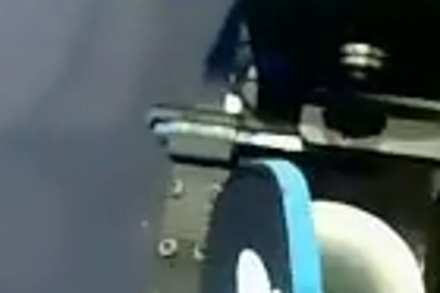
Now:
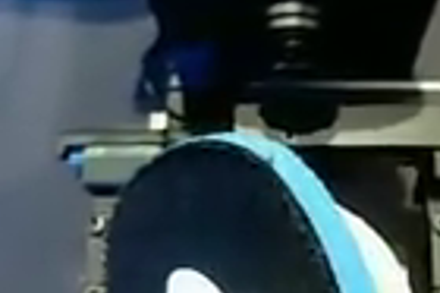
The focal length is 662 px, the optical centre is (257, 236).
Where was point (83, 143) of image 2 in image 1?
[168, 117]
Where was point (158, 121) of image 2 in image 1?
[233, 104]
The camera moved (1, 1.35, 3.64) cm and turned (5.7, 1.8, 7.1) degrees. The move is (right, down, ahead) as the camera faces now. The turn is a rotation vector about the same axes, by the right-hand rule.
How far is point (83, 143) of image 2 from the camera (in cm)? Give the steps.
Same point in image 1: (168, 117)
Lens distortion: too large to triangulate
Estimated depth ≈ 18.9 cm
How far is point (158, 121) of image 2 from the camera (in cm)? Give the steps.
Same point in image 1: (233, 104)
Lens distortion: small
Without the rotation = (233, 104) rotated by (-5.7, -1.8, -7.1) degrees = (201, 176)
Disparity in y = 176 − 121 = 55 px
Pixels from centre = 176 − 236 = -60 px
Depth = (focal length × move down − pixels from centre × move ahead) ÷ disparity = (662 × 1.35 − (-60) × 3.64) ÷ 55 = (893.7 − (-218.4)) ÷ 55 = 1112.1 ÷ 55 = 20.2 cm
